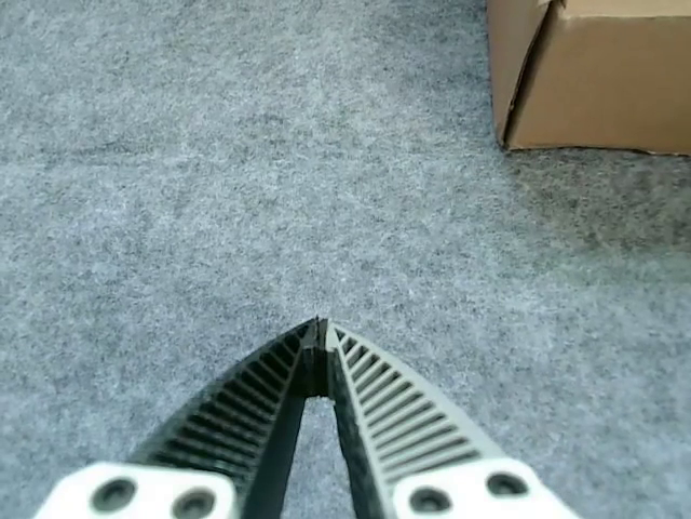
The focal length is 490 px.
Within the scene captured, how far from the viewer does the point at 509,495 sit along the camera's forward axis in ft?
0.24

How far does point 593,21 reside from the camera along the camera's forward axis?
0.12m

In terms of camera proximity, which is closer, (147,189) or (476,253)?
(476,253)

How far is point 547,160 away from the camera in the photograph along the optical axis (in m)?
0.17

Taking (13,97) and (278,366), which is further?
(13,97)

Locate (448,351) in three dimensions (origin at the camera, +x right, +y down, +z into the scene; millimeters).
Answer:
(32, 29, 152)

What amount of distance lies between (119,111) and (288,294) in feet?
0.36

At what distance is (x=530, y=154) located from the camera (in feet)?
0.57

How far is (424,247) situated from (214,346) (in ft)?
0.26

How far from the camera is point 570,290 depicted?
0.15 m

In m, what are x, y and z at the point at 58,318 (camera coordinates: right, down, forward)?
(-0.100, 0.020, 0.171)

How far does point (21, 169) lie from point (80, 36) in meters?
0.07

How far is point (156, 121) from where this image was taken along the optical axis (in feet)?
0.65

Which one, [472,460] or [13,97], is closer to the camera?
[472,460]

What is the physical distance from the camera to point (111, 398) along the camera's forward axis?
0.16m

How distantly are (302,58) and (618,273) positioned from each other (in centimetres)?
14.2

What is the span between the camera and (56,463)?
15.3cm
